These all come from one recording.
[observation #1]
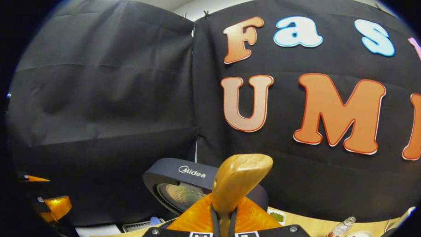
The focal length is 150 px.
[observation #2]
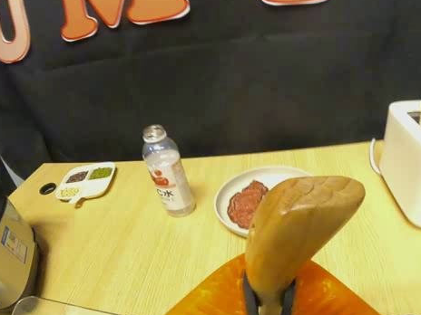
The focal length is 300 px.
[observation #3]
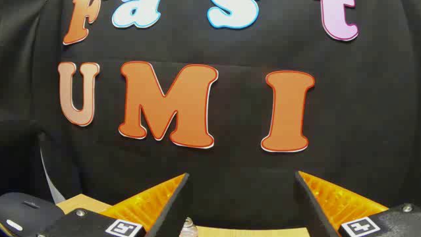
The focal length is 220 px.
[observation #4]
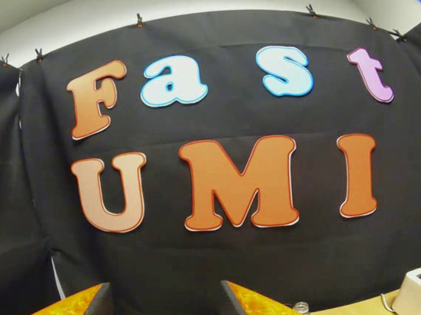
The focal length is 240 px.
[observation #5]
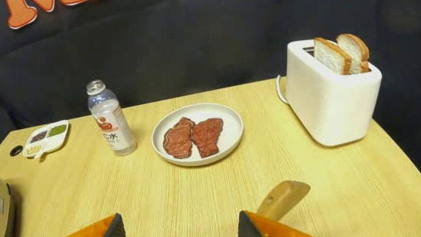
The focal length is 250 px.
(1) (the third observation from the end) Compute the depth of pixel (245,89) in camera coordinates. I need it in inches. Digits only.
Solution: 27.2
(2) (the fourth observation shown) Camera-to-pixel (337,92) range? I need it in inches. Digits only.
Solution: 29.3
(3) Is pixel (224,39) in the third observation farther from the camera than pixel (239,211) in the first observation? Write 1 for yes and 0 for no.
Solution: 1
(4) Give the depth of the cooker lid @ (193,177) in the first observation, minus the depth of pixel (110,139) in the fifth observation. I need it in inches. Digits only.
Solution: -13.1
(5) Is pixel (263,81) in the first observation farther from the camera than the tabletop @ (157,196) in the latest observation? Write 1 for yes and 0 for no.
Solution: 1
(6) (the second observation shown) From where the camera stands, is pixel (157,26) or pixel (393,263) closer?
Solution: pixel (393,263)
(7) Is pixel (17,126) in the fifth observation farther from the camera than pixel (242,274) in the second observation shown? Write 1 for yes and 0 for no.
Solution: 1
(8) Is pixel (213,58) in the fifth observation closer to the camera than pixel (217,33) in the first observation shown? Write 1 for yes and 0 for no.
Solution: 1
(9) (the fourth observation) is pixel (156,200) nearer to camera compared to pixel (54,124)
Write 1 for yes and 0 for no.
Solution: 1
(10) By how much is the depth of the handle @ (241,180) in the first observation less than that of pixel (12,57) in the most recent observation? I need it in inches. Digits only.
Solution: 20.4
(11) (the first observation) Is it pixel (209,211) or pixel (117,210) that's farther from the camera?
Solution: pixel (117,210)
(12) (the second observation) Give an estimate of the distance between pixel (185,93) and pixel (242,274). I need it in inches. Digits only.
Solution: 19.2
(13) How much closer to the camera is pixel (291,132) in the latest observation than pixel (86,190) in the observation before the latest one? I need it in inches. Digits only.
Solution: 12.1
